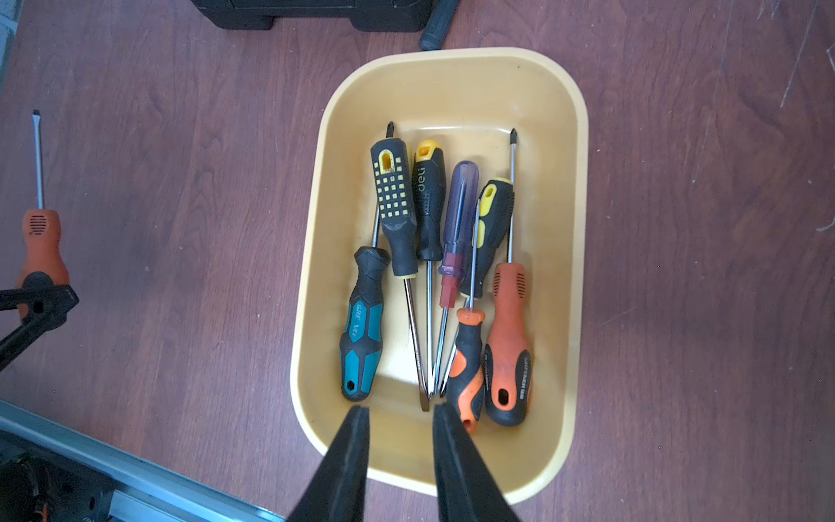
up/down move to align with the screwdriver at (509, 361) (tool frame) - 5 cm down
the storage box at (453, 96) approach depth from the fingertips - 18 cm
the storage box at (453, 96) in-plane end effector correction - 3 cm right, then 9 cm up
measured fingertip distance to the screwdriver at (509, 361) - 12 cm
